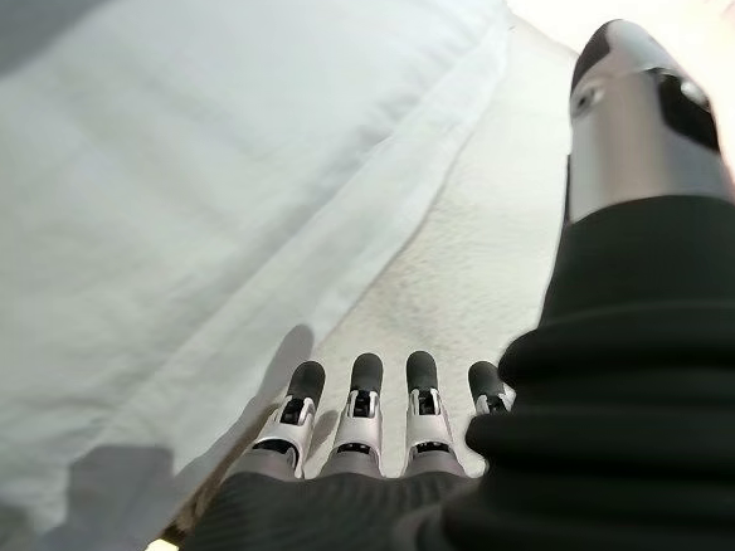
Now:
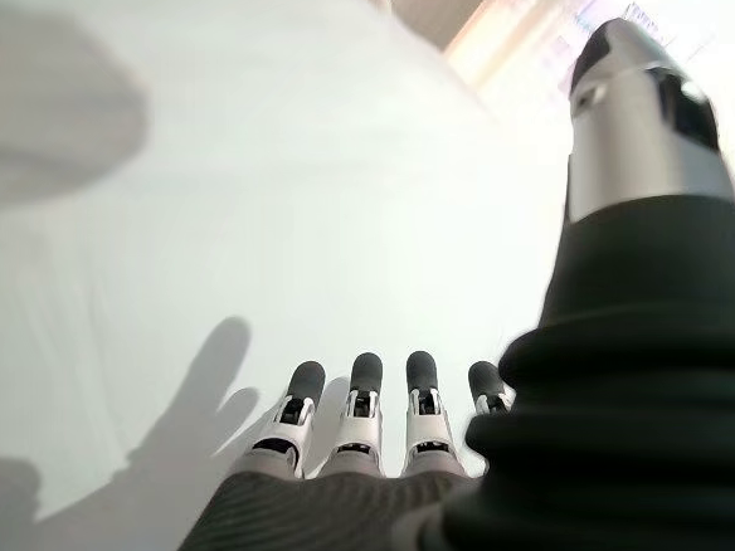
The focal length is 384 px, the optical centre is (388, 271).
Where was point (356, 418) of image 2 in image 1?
on the gripper
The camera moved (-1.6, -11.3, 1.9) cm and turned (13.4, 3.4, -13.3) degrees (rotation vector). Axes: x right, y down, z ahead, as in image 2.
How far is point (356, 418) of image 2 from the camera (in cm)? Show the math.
Same point in image 1: it moves with the camera, so can't triangulate
Estimated depth ≈ 11.1 cm
